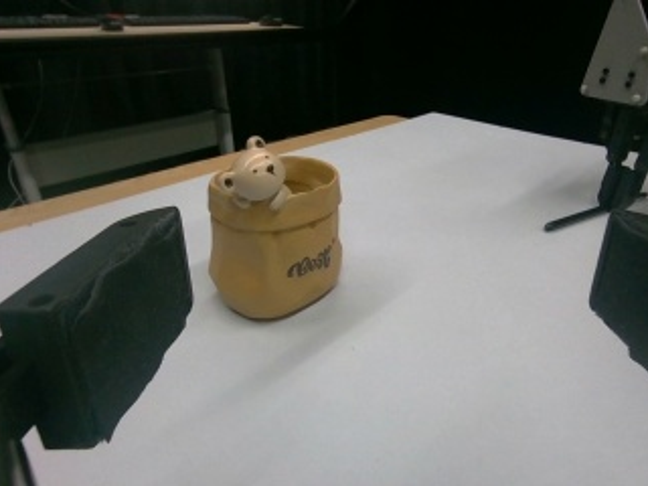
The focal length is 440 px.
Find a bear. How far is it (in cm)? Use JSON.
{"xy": [254, 177], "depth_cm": 21.7}
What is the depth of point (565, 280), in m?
0.31
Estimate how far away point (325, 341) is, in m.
0.25
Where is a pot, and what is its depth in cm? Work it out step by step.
Pixel: (278, 248)
Edge pixels: (211, 227), (339, 227)
Span in the image = 339 - 211 = 128 px
True span: about 7.5 cm
Depth = focal length * true span / span in the image = 440 * 7.5 / 128 = 25.8 cm
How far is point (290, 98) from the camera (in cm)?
261.4
